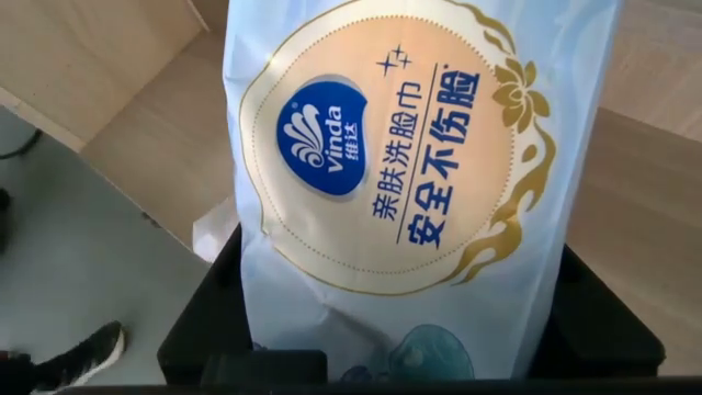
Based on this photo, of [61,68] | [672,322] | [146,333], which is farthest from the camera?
[146,333]

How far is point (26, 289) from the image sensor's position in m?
1.286

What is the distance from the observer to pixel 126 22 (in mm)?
583

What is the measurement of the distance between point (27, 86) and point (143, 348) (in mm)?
922

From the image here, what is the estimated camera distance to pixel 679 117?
1.225 ft

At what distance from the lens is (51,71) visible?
0.539m

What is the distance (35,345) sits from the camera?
119.6 cm

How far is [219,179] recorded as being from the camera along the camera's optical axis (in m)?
0.549

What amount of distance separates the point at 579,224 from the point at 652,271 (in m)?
0.088

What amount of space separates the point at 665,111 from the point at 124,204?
63.39 inches

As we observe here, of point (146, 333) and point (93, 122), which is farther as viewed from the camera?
point (146, 333)

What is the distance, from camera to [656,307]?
1.286 feet

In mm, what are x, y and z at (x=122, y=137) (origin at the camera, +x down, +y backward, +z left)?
(-103, -627, 401)

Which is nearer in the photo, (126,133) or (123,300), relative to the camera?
(126,133)

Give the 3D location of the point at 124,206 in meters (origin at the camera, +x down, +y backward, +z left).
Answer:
(0.041, -1.406, 0.890)

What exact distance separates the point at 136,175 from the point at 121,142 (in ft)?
0.288

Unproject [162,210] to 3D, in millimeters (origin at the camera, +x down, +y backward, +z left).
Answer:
(21, -545, 285)

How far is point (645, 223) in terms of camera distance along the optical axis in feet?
1.371

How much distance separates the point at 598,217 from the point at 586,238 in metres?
0.031

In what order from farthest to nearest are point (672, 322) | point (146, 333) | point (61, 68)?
point (146, 333), point (61, 68), point (672, 322)

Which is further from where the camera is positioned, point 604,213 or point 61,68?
point 61,68

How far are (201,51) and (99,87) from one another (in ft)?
0.619

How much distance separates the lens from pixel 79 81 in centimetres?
57.4
